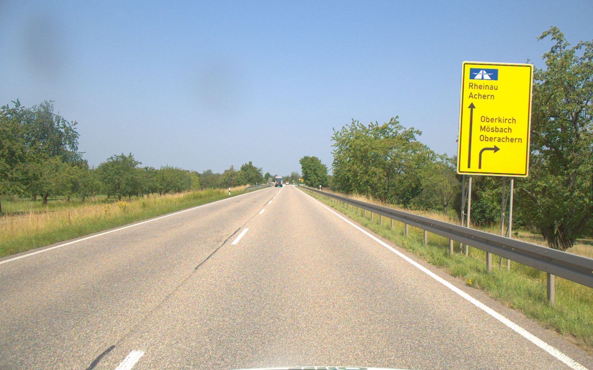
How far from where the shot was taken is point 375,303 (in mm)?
6501

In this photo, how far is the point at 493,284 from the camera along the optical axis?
739cm

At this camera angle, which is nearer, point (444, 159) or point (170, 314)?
point (170, 314)

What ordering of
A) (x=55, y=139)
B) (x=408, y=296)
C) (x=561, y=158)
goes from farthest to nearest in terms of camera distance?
1. (x=55, y=139)
2. (x=561, y=158)
3. (x=408, y=296)

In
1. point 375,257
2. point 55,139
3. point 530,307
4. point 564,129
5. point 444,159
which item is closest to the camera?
point 530,307

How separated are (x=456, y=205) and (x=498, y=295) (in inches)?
2033

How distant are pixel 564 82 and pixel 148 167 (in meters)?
72.4

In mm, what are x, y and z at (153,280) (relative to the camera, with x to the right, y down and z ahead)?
(-2285, 1452, 7691)

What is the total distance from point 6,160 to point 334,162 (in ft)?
112

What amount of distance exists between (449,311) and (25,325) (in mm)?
4820

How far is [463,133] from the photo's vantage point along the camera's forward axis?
12136mm

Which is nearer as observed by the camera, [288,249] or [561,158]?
[288,249]

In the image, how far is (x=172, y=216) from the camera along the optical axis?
2149 cm

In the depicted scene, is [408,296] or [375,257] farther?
[375,257]

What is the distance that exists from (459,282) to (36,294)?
6.21 meters

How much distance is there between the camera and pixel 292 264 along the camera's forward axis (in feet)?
31.3

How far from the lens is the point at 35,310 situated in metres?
5.91

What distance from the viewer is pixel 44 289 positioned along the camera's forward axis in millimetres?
7013

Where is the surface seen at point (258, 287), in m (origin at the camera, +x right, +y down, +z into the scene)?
(-0.63, 1.50, 7.43)

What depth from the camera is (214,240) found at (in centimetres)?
1320

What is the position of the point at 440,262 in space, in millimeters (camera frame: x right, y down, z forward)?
(2688, 1493, 9650)

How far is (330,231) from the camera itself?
16111mm

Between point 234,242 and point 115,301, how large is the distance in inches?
251
